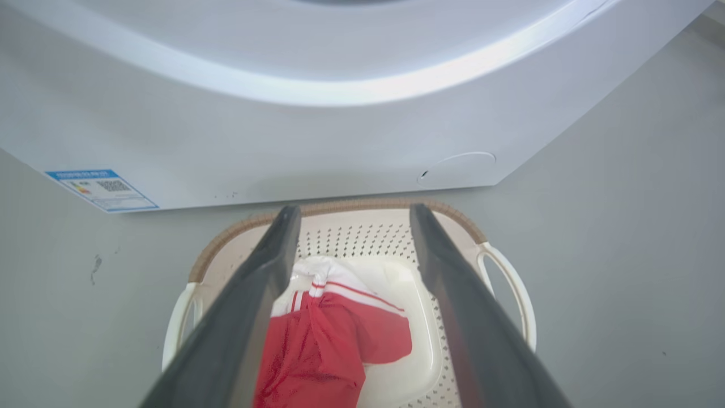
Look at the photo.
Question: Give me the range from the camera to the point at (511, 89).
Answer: 26.7 cm

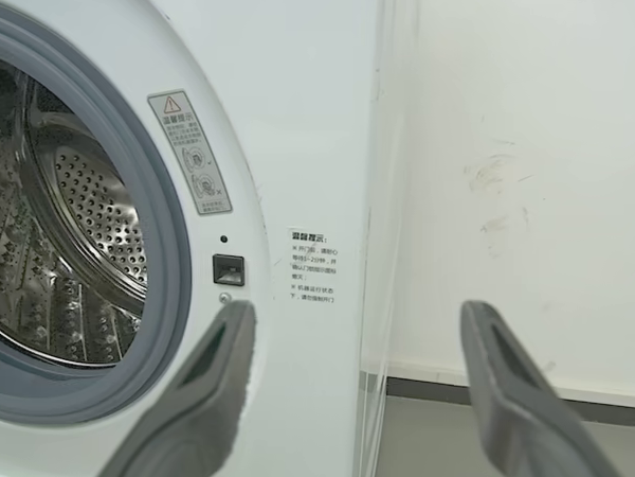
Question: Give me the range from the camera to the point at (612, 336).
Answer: 91.1 cm

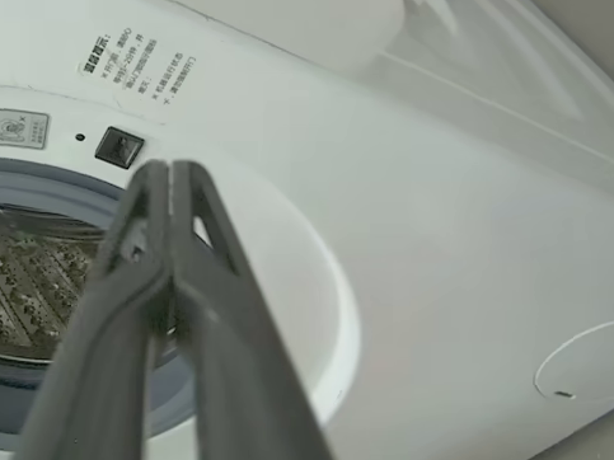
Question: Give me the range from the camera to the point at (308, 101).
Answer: 31.5 cm

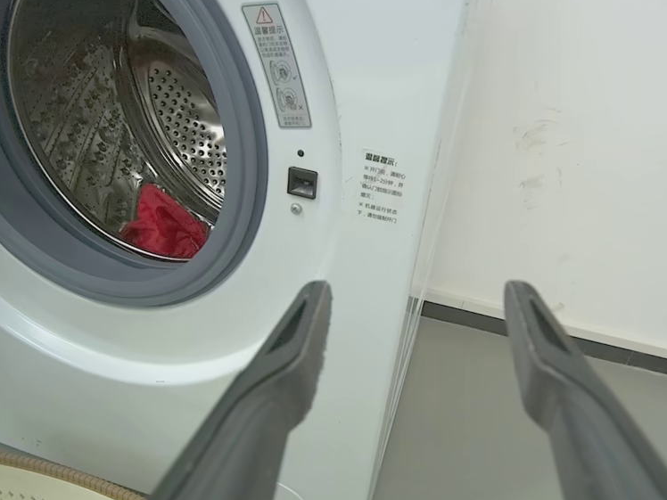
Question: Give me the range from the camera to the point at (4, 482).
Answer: 50.7 cm

